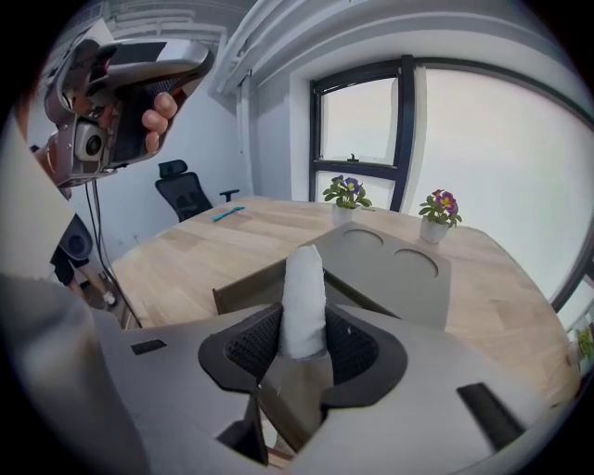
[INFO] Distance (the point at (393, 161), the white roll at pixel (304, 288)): 116.5 centimeters
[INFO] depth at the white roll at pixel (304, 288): 10.6 centimeters
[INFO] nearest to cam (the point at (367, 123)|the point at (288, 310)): the point at (288, 310)
